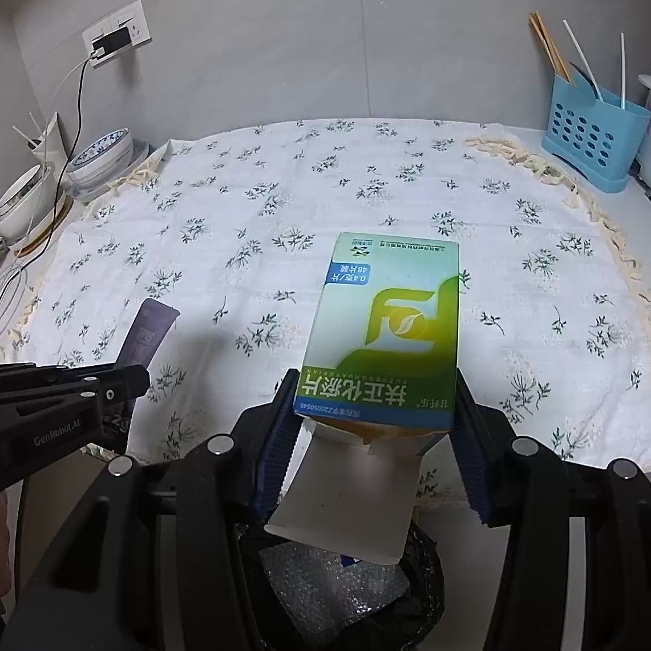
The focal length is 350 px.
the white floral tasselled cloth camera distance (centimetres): 39.5
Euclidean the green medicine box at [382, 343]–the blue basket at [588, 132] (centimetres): 49.1
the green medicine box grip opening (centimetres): 4.7
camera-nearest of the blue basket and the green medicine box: green medicine box
